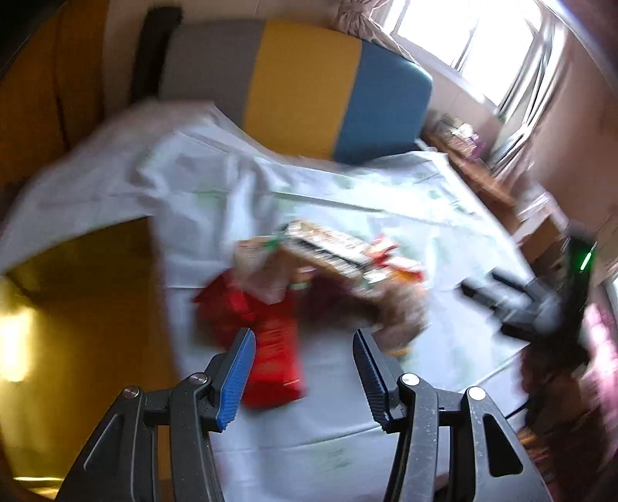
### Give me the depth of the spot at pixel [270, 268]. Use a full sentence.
The spot at pixel [270, 268] is at a depth of 23.6 centimetres.

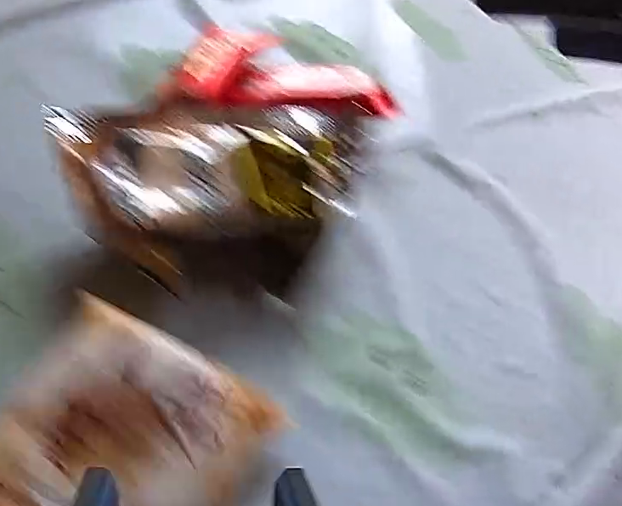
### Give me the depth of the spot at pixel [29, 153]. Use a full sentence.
The spot at pixel [29, 153] is at a depth of 19.3 centimetres.

